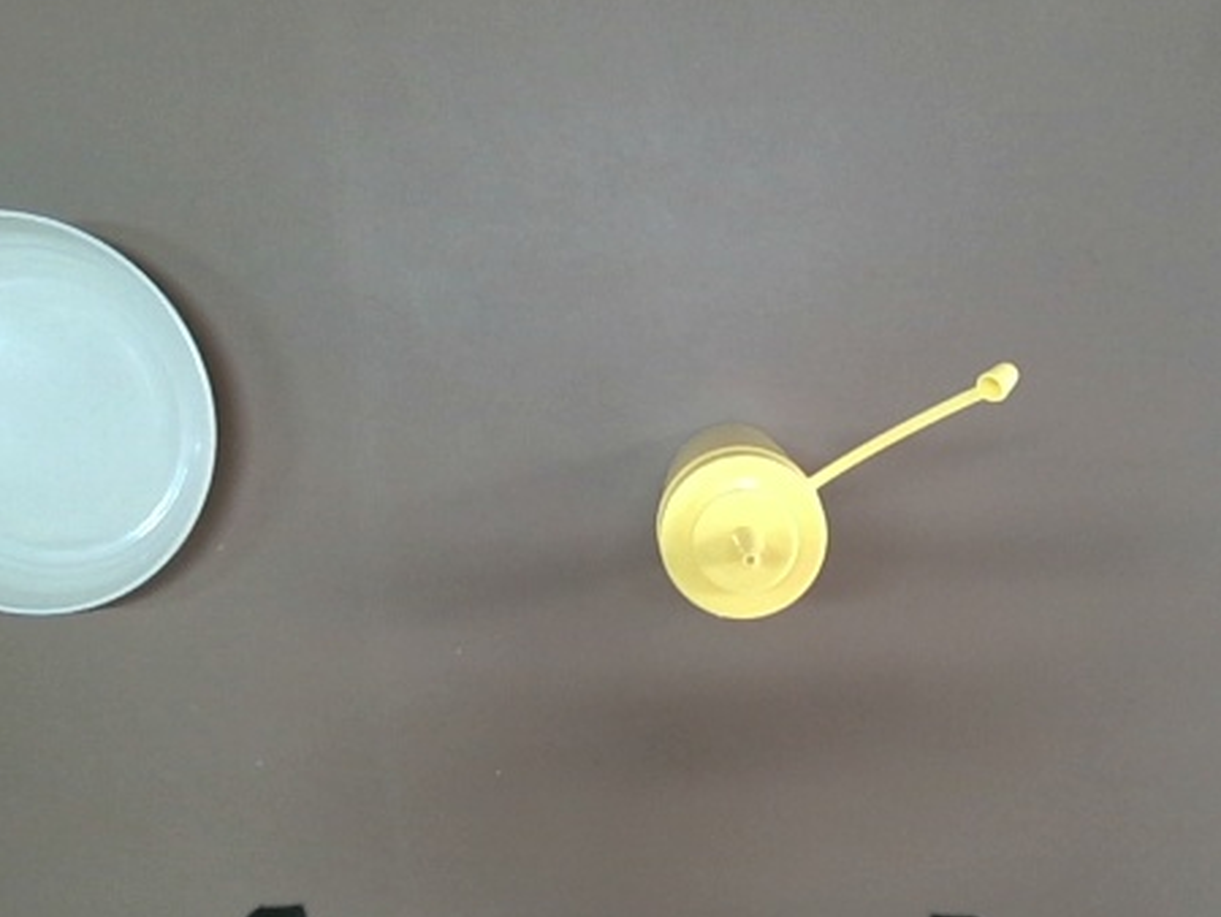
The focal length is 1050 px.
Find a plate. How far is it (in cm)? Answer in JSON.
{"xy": [17, 397], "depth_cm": 53.0}
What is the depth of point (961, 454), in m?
0.540
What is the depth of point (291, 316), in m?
0.527
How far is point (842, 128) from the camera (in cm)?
51.0
